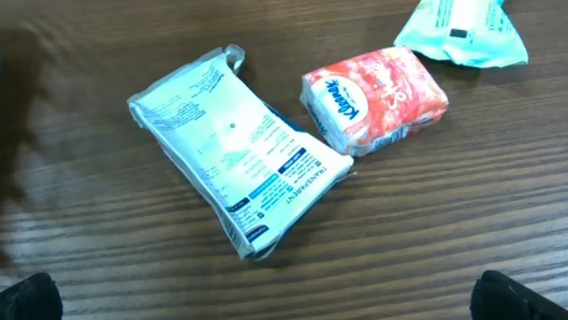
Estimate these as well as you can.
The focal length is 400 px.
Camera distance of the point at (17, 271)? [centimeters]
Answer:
21
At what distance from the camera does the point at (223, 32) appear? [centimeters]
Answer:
30
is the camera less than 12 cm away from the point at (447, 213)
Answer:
no
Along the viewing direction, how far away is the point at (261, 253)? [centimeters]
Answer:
20
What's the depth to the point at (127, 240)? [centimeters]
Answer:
22
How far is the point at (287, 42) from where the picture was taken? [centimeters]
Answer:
29
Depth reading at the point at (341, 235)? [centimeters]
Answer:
22
